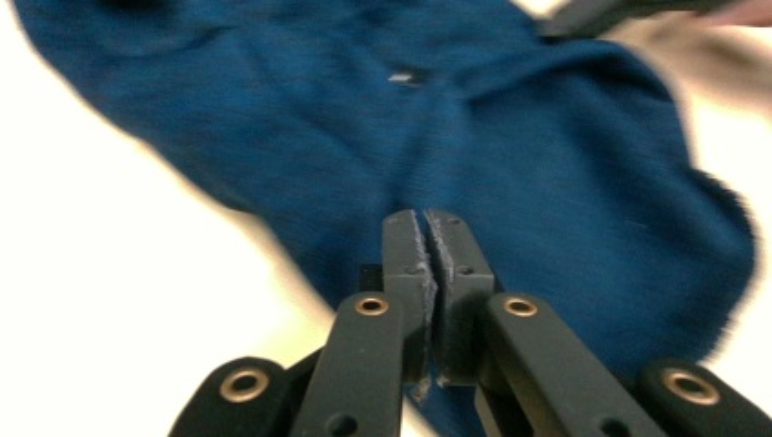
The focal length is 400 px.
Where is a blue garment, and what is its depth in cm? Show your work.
Location: (341, 111)
Edge pixels: (55, 66), (748, 231)
Span in pixels = √((748 - 55)² + (231 - 66)²) = 712 px
Actual span ≈ 31.7 cm
Depth = focal length × actual span / span in pixels = 400 × 31.7 / 712 = 17.8 cm
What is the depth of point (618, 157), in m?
0.19
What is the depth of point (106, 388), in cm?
12.6
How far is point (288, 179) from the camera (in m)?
0.15
